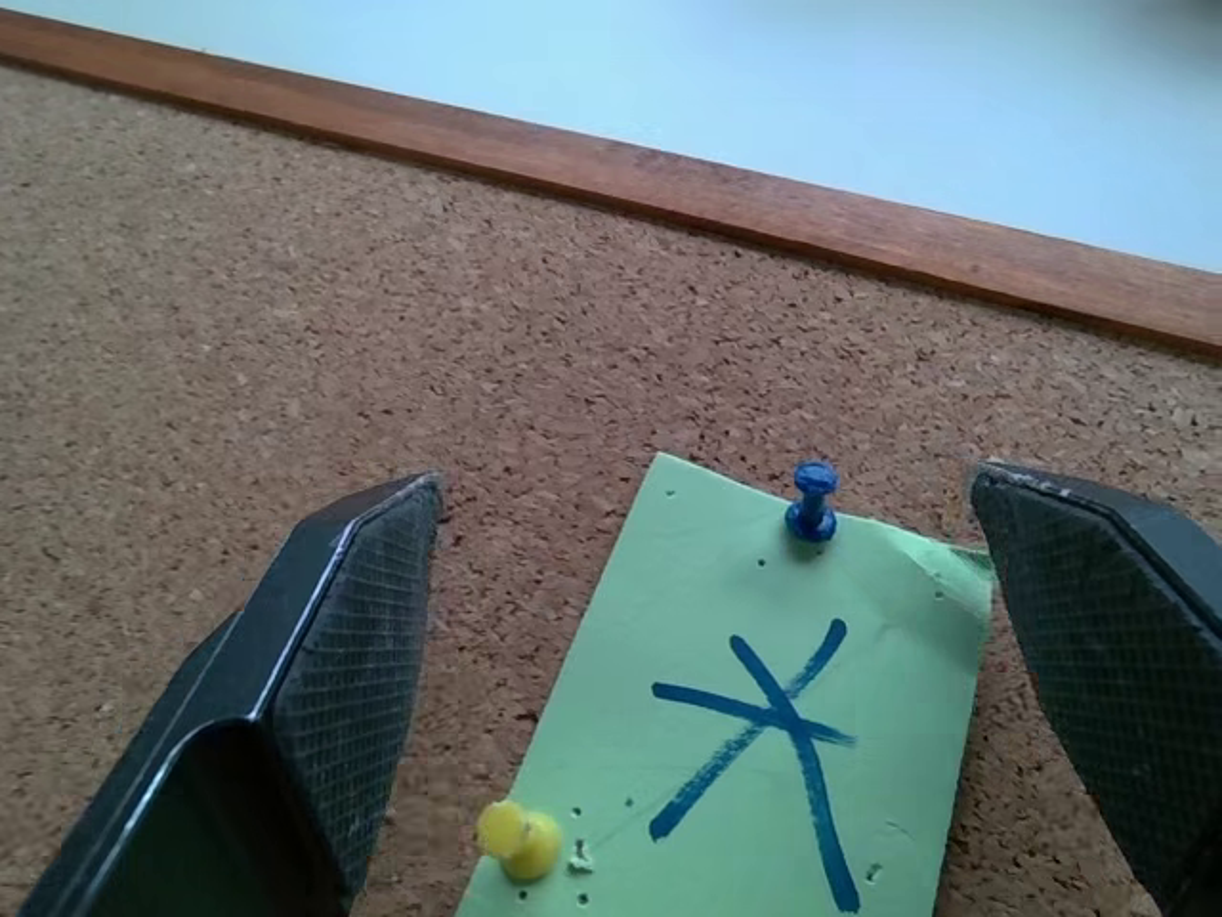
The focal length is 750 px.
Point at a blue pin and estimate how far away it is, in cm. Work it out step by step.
Location: (816, 503)
Endpoints: (809, 541), (813, 461)
Span in pixels = √((813 - 809)² + (541 - 461)²) = 80 px
Real span ≈ 1.2 cm
Distance from the camera = focal length · real span / span in pixels = 750 · 1.2 / 80 = 11.2 cm
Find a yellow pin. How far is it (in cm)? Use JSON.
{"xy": [514, 839], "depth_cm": 8.3}
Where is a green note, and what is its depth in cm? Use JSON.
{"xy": [762, 734], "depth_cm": 9.9}
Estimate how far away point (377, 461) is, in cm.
12.5
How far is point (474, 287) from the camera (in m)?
0.14
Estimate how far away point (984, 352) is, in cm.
13.1
